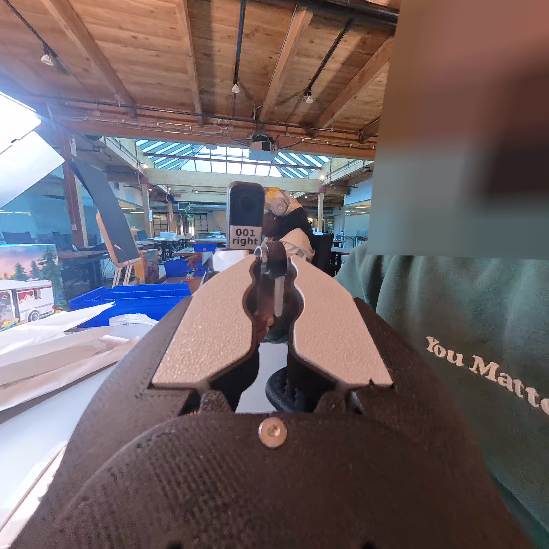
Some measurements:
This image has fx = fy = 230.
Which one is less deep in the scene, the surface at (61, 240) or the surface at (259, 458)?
the surface at (259, 458)
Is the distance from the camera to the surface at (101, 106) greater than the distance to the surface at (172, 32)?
yes
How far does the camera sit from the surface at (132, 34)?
2.97 meters
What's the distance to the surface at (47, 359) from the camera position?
0.39 meters
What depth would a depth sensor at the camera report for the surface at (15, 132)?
0.45 meters
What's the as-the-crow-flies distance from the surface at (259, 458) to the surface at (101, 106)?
6.08 meters
